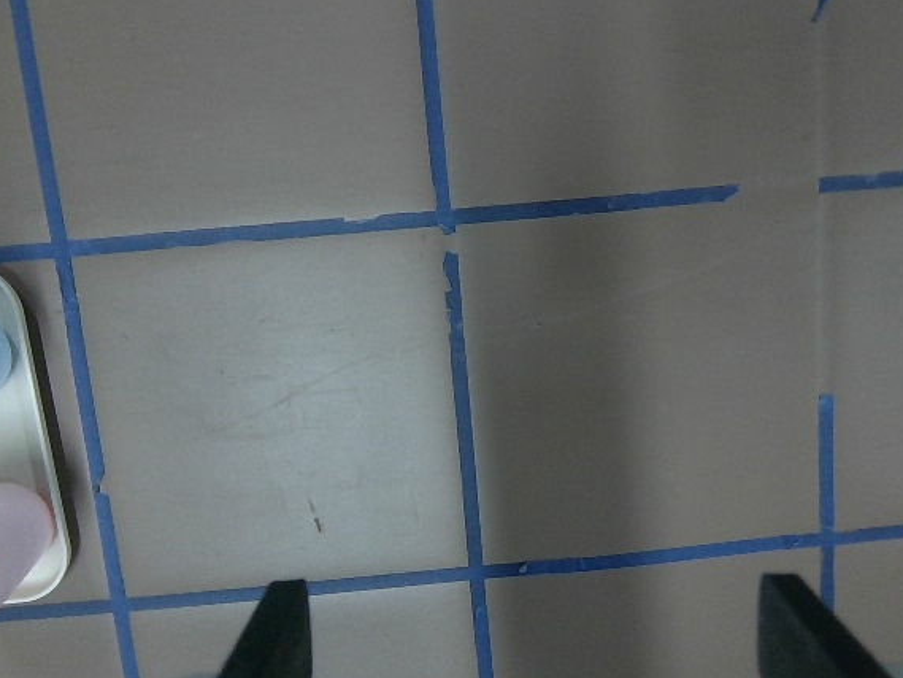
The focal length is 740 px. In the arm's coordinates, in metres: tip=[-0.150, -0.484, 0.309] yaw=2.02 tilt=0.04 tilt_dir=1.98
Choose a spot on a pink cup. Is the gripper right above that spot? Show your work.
Pink cup: pixel (8, 524)
Where the gripper would land: (477, 361)
Error right in the image ≈ -0.280 m
Error up in the image ≈ -0.084 m
Image right, in the arm's axes = (cos(yaw), sin(yaw)) = (cos(2.02), sin(2.02)) = (-0.434, 0.901)
Image up, in the arm's axes = (-sin(yaw), cos(yaw)) = (-0.901, -0.434)
Move = error right × image right + error up × image up = -0.280 × (-0.434, 0.901) + (-0.084) × (-0.901, -0.434) = (0.197, -0.216) m
Target = tip + move = (-0.150, -0.484) + (0.197, -0.216) = (0.047, -0.700) m
Length of the move = √(0.197² + (-0.216)²) = 0.292 m
Lined up (within 0.02 m)? 0.292 ≥ 0.02, so no
